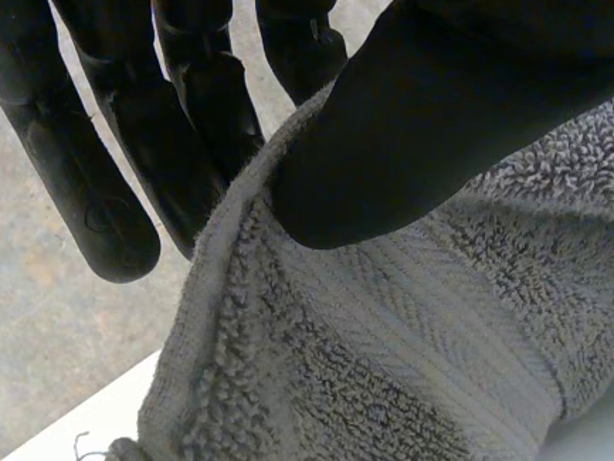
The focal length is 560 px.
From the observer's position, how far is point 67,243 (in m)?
0.599

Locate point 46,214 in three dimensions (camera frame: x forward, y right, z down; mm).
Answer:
(589, -283, -17)

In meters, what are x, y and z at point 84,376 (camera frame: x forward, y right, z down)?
(0.611, -0.255, 0.167)

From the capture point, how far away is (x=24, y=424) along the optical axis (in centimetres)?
58.9

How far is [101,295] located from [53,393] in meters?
0.123

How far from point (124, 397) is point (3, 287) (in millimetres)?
178

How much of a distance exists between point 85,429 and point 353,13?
0.578 metres

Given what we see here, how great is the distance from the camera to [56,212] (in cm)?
59.3

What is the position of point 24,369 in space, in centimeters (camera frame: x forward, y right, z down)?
(58.7, -31.2, 15.4)

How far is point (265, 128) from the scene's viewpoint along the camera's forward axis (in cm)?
68.6

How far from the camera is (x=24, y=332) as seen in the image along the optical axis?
0.585m

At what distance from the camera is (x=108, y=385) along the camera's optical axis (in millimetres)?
618

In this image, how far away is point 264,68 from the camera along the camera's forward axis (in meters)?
0.679

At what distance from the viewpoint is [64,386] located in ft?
1.979

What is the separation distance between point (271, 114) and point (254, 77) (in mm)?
47

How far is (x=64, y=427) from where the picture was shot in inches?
22.39

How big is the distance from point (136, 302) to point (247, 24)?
350 millimetres
